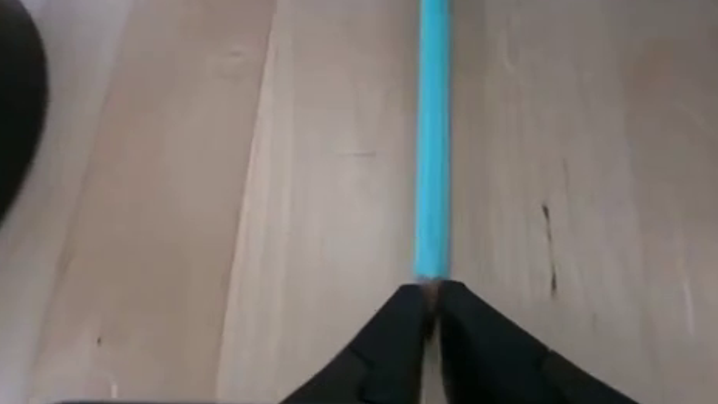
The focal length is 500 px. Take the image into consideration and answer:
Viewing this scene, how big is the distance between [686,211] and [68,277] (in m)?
0.130

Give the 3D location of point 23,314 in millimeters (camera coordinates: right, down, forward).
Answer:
(-75, 25, 113)

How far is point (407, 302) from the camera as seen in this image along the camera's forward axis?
0.303 ft

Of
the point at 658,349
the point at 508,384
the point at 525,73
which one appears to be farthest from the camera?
the point at 525,73

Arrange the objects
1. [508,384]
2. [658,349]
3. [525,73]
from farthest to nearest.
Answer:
[525,73] → [658,349] → [508,384]

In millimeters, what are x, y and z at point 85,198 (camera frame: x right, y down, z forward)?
(-64, -1, 121)

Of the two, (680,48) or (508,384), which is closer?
(508,384)

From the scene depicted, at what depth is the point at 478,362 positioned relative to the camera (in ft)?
0.243

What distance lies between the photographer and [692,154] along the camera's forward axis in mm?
95

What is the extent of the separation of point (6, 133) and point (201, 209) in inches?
2.25

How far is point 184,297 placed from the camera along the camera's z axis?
4.21 inches

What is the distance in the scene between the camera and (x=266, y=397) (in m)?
0.098

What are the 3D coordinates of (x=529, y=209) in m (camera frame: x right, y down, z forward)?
(0.034, 0.002, 0.097)

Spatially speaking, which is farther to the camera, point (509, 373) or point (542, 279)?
point (542, 279)

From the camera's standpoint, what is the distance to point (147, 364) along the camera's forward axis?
0.104 m

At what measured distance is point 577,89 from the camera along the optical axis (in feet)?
0.338

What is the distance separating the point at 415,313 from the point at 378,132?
4.1cm

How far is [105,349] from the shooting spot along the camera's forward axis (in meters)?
0.107

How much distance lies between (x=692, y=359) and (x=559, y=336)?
0.074 feet

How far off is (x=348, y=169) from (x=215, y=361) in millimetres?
48

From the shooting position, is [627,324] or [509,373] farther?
[627,324]

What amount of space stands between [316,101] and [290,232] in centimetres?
3.1

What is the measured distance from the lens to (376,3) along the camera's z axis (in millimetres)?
120
